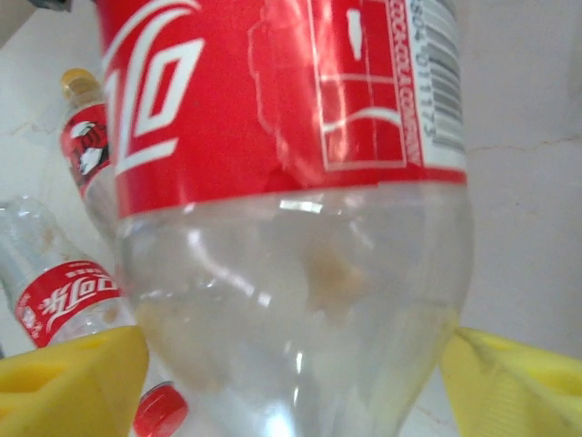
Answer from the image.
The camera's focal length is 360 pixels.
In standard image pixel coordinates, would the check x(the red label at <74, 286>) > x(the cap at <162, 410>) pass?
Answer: no
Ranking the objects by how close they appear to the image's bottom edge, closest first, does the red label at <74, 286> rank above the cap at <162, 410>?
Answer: no
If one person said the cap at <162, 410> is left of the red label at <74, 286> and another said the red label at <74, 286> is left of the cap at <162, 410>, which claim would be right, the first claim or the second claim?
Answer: the second claim
